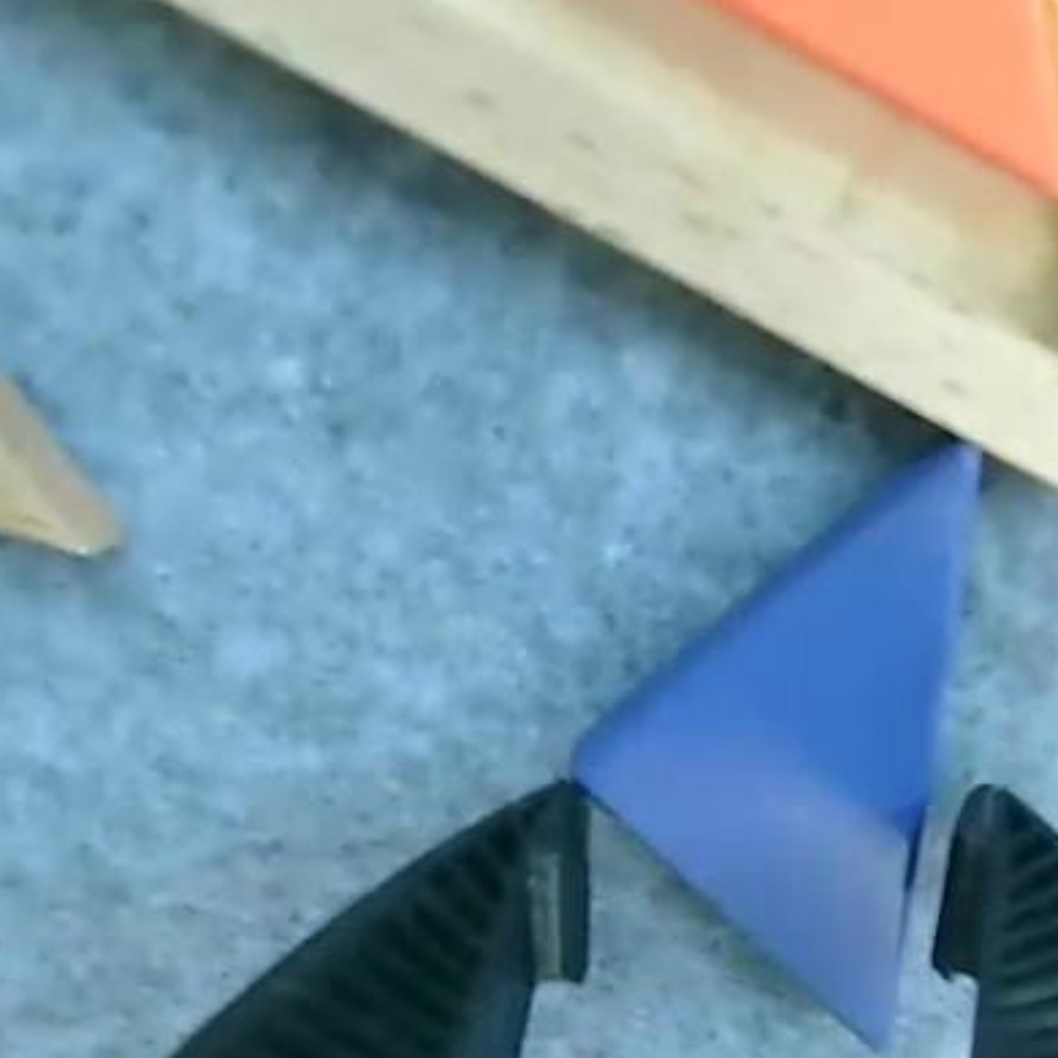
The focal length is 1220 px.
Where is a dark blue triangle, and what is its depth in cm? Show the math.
Location: (771, 763)
Edges: (628, 698), (934, 746)
Apparent span = √((934 − 628)² + (746 − 698)²) = 310 px
Actual span ≈ 2.9 cm
Distance = focal length × actual span ÷ apparent span = 1220 × 2.9 ÷ 310 = 11.4 cm
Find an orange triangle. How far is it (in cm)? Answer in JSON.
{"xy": [939, 25], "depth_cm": 8.9}
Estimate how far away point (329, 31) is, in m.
0.091
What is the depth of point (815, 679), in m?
0.112
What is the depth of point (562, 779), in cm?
12.3
